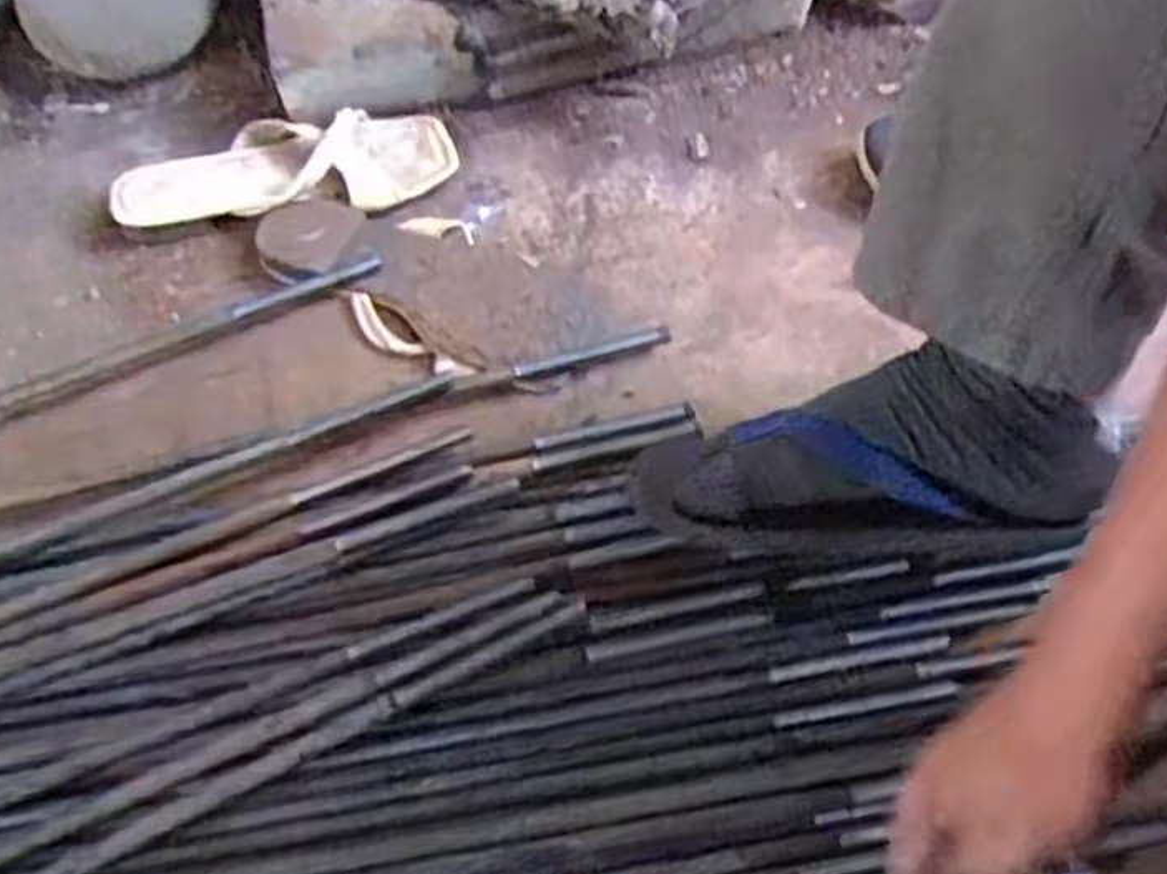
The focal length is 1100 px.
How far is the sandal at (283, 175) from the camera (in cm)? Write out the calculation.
Opposite edges: (111, 184), (460, 157)
Physical size ~ 26.0 cm
Size in the image = sqrt((460 - 111)**2 + (184 - 157)**2) = 350 px
Depth = focal length * physical size / size in the image = 1100 * 26.0 / 350 = 81.7 cm
